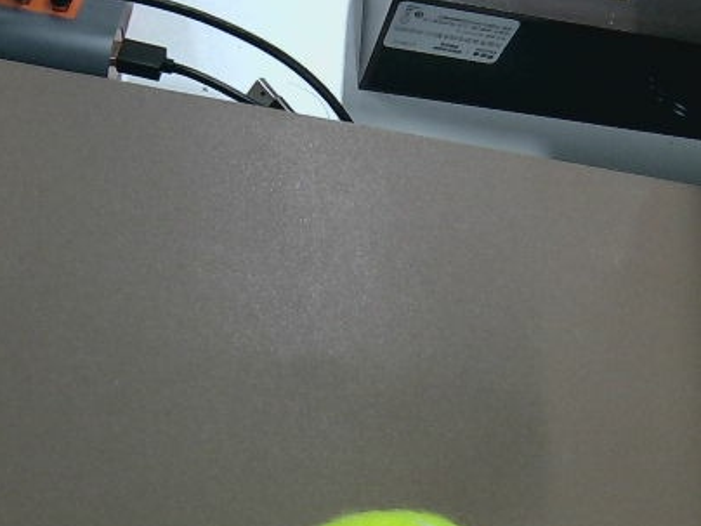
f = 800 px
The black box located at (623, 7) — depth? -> Estimated at 33.5 cm.
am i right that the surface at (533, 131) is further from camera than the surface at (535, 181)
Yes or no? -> Yes.
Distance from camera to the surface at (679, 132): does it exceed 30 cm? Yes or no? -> Yes.
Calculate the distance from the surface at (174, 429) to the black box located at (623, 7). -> approx 25.1 cm
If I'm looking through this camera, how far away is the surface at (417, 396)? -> It's 22.4 cm away.
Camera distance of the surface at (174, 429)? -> 20.8 cm.
